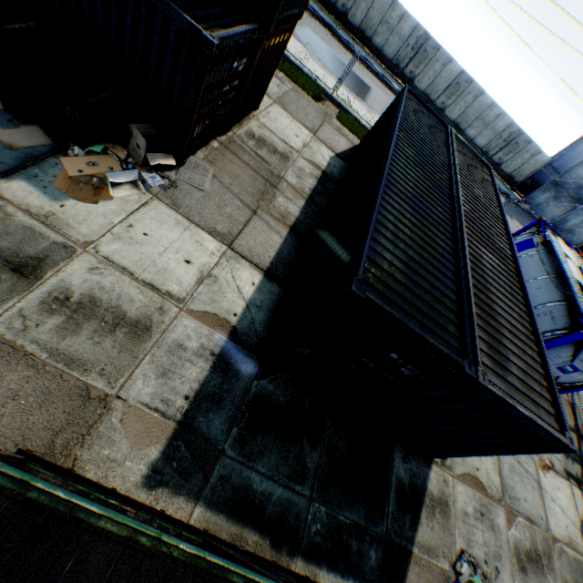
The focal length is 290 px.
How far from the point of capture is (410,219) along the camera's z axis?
6.48 metres

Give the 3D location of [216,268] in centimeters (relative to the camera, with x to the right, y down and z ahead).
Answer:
(-175, -54, 679)

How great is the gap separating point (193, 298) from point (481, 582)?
352 inches

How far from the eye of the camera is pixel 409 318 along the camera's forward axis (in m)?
4.77

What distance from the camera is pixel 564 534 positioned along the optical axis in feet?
28.5

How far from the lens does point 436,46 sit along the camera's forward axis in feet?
74.3

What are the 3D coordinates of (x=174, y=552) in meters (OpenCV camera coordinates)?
(-0.63, 1.41, 1.57)

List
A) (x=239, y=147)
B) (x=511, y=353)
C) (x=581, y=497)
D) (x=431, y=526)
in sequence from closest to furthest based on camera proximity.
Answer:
(x=511, y=353), (x=431, y=526), (x=239, y=147), (x=581, y=497)

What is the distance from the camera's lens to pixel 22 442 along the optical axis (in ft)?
12.9

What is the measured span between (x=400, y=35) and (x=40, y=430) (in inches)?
1234

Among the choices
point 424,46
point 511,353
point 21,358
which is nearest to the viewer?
point 21,358

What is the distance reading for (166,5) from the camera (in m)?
5.30

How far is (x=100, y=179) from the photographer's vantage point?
634cm

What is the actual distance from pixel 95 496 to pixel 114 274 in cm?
358

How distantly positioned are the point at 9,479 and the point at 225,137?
386 inches

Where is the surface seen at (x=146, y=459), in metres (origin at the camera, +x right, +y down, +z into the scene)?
(-2.25, 2.60, 4.52)

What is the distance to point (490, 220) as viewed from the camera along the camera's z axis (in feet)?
31.3

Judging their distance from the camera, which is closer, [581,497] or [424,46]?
[581,497]

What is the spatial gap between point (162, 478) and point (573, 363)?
13.1 m

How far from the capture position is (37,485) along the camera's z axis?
1.46m

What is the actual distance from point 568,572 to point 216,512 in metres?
10.3

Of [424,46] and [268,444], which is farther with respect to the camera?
[424,46]

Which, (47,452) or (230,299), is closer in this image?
(47,452)
